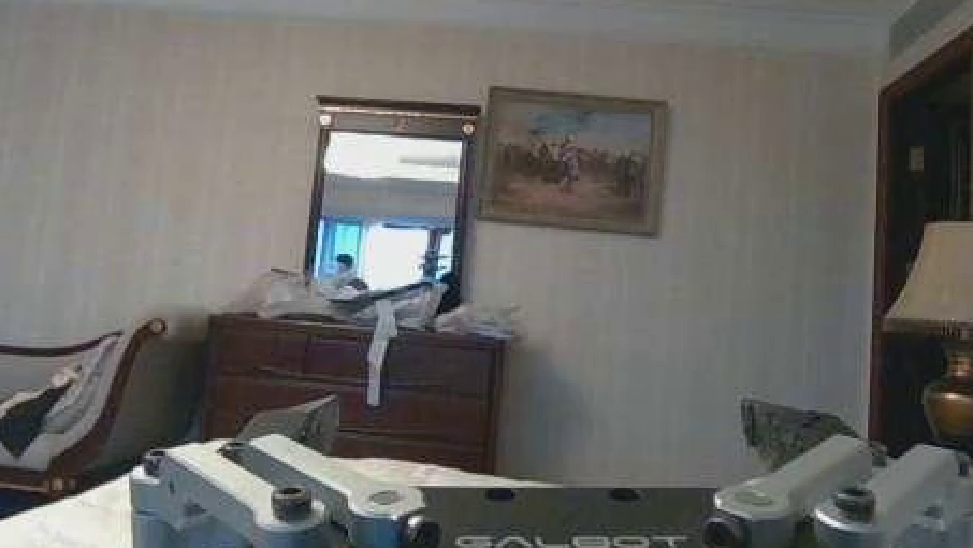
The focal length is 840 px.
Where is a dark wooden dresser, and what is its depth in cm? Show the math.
Pixel: (269, 364)
Endpoints: (206, 377), (497, 405)
Apparent span = √((497 - 206)² + (405 - 377)²) = 292 px
Physical span ≈ 115.4 cm
Depth = focal length × physical span / apparent span = 840 × 115.4 / 292 = 332.0 cm
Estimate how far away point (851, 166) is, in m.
3.787
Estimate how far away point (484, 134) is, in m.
3.878
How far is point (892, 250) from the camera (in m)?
3.596
